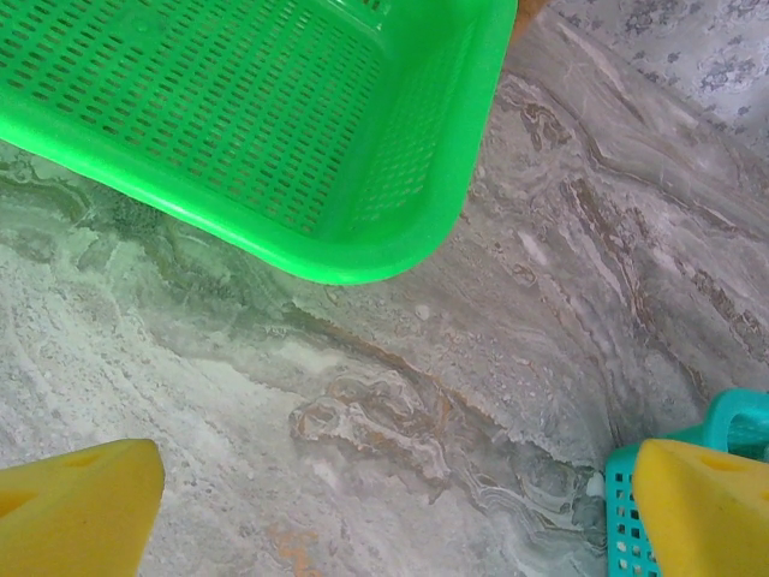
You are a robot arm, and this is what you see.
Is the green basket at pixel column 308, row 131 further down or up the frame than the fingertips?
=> up
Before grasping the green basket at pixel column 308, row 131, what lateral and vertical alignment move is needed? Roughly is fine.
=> left: 6 cm / up: 3 cm
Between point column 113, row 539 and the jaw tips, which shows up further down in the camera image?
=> point column 113, row 539
